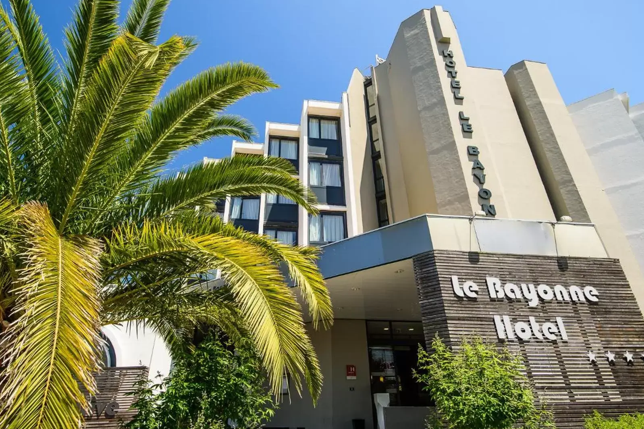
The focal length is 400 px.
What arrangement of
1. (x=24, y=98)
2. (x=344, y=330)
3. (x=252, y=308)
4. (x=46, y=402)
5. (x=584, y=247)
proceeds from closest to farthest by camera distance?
(x=46, y=402) < (x=252, y=308) < (x=24, y=98) < (x=584, y=247) < (x=344, y=330)

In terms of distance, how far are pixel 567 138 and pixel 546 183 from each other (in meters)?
2.42

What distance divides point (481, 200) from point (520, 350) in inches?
287

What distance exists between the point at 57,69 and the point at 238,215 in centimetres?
1924

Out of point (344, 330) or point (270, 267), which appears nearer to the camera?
point (270, 267)

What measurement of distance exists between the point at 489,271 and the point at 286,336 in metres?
7.63

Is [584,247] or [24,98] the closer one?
[24,98]

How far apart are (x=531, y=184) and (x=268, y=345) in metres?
16.1

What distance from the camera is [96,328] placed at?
4.21m

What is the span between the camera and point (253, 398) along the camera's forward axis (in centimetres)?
639

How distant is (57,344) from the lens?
123 inches

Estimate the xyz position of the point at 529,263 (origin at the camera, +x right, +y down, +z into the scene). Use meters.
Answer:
(5.54, 1.29, 10.86)

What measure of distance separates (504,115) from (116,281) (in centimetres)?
1837

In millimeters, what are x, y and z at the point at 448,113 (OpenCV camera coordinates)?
(5451, -4353, 17342)

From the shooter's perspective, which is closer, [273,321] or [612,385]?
[273,321]

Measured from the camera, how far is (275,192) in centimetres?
754

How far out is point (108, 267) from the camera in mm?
5143

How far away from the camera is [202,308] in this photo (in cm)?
718

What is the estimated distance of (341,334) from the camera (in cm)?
1720

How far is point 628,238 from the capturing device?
16571mm

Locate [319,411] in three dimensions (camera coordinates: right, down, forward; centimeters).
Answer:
(-11, 797, 1642)

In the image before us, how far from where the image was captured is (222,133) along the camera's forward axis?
8635 millimetres

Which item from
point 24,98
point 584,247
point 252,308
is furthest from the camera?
point 584,247
